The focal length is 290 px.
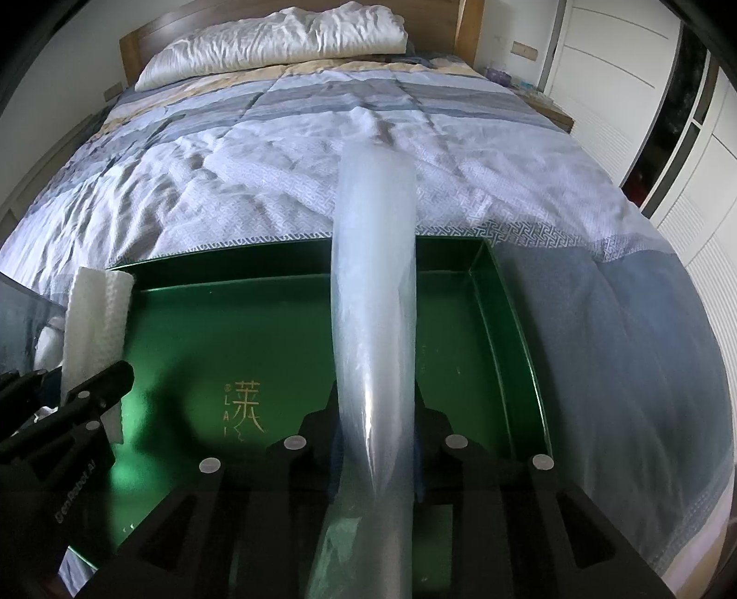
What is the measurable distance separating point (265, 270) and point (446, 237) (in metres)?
0.112

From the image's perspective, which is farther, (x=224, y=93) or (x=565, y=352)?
(x=224, y=93)

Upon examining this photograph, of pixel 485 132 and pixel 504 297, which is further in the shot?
pixel 485 132

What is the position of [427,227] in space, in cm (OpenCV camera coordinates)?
(4.3, -5.3, 20.6)

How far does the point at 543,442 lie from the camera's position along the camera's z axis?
10.1 cm

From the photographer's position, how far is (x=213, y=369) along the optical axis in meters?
0.146

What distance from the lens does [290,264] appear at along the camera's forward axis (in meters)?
0.172

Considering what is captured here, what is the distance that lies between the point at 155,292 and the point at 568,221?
367mm

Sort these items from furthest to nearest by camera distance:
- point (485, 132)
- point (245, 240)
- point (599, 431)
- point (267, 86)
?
point (267, 86), point (485, 132), point (245, 240), point (599, 431)

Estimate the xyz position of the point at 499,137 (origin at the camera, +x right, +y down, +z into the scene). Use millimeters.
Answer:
(185, -237, 339)

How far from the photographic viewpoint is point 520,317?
15.7cm

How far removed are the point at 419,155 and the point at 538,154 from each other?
0.190m

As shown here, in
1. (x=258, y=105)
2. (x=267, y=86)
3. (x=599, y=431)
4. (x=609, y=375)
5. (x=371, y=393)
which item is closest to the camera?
(x=371, y=393)

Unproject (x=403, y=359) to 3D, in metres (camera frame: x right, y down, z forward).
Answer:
(0.012, 0.020, 0.098)

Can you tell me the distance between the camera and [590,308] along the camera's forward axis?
171mm

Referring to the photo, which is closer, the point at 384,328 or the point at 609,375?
the point at 384,328

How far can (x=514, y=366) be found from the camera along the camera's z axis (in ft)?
0.435

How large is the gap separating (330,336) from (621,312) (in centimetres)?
23.0

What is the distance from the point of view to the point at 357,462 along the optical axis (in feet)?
0.274

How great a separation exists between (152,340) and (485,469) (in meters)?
0.200

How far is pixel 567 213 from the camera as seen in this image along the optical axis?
0.235 m

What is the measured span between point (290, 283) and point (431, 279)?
0.089 metres

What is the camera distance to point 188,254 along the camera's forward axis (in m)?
0.159
